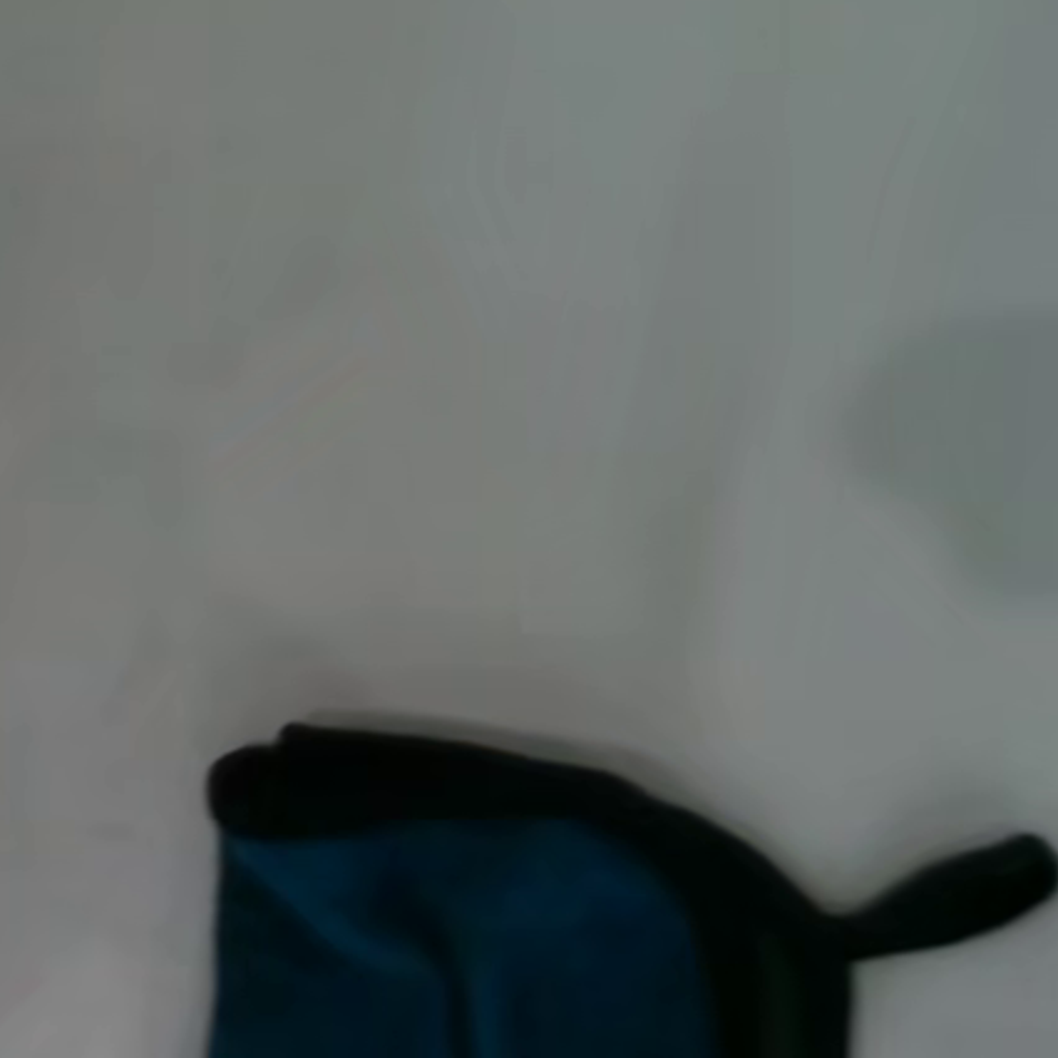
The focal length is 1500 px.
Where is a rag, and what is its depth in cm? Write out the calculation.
Location: (502, 925)
Opposite edges: (217, 890), (1056, 890)
Size in the image = 1056 - 217 = 839 px
True size ~ 14.9 cm
Depth = focal length * true size / size in the image = 1500 * 14.9 / 839 = 26.6 cm
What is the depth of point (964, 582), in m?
0.274
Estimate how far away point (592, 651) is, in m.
0.274
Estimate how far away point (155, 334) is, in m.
0.291
